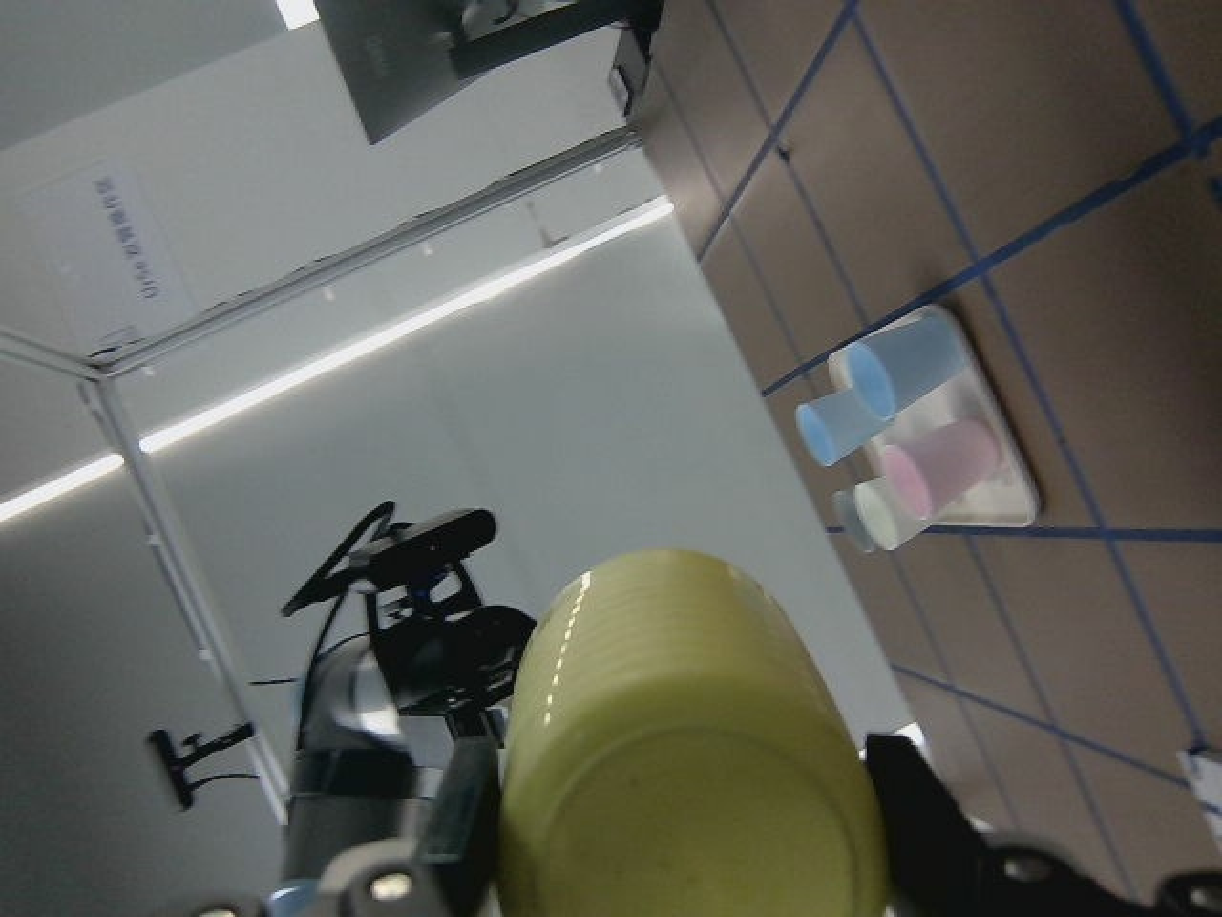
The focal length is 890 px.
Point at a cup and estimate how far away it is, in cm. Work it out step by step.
Position in the image: (898, 363)
Opposite edges: (856, 388), (957, 338)
Size in the image = sqrt((957 - 856)^2 + (388 - 338)^2) = 113 px
Actual size ≈ 9.6 cm
Distance = focal length * actual size / size in the image = 890 * 9.6 / 113 = 75.6 cm
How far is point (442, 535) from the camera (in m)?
0.477
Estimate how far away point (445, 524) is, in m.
0.479
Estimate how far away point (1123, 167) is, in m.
0.534
